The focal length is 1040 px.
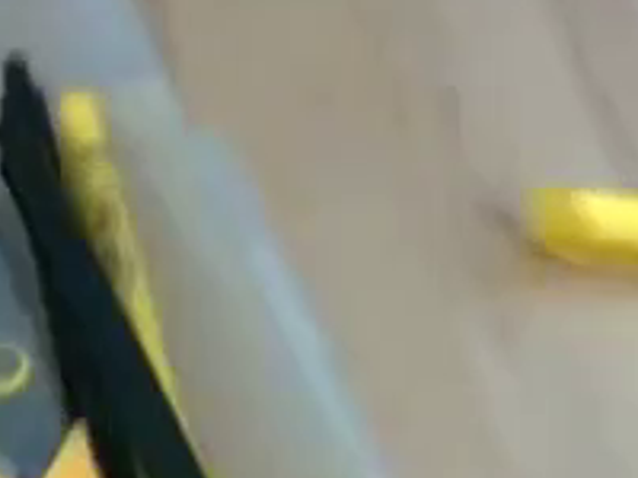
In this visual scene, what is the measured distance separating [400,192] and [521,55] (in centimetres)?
5.2

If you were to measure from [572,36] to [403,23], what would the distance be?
4.1 centimetres

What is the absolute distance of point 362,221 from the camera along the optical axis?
232 millimetres

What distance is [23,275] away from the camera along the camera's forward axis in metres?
0.199

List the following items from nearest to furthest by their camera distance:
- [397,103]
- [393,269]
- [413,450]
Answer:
[413,450] < [393,269] < [397,103]

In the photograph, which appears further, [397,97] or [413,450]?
[397,97]

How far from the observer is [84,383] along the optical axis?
0.607 feet

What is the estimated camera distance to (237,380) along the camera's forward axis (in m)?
0.201

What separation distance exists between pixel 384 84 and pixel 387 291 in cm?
5.5

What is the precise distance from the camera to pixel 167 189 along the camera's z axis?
217mm

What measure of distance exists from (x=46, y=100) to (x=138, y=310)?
54 millimetres

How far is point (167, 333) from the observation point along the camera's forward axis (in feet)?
0.660

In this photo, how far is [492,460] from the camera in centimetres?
20.9

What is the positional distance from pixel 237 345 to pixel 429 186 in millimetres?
62

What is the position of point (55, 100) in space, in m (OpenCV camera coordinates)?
(-0.056, -0.030, 0.217)

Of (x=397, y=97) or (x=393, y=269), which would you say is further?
(x=397, y=97)

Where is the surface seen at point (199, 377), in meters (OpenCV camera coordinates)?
(-0.023, 0.027, 0.199)

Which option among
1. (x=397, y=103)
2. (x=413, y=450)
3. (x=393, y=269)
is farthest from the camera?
(x=397, y=103)

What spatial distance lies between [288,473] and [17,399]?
5.2 cm

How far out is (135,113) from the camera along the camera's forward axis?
21.4cm

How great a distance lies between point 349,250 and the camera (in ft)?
0.745

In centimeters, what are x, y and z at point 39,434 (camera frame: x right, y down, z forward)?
(-4.9, 3.4, 17.5)
